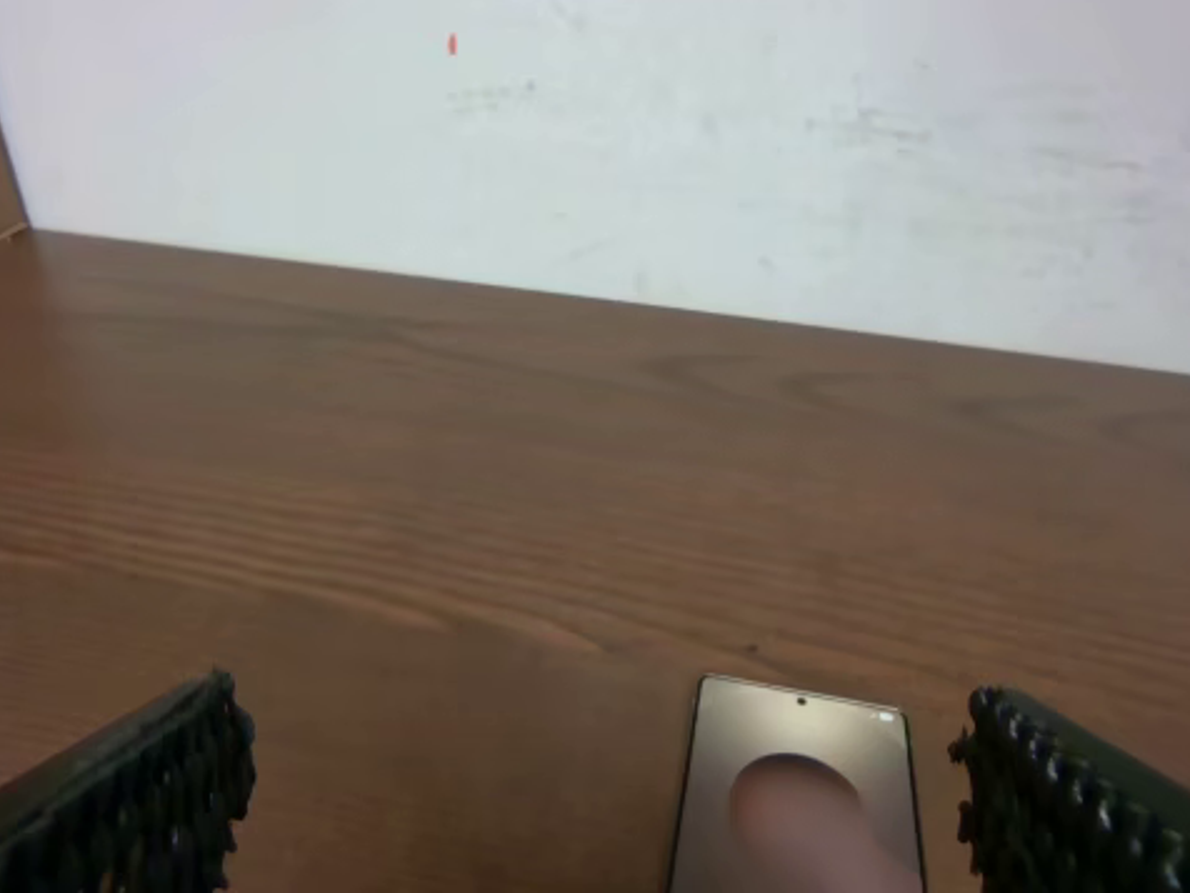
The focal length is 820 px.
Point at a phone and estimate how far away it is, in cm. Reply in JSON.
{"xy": [798, 804], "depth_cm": 27.0}
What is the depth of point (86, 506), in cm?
37.0
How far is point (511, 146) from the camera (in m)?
0.590
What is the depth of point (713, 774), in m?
0.277
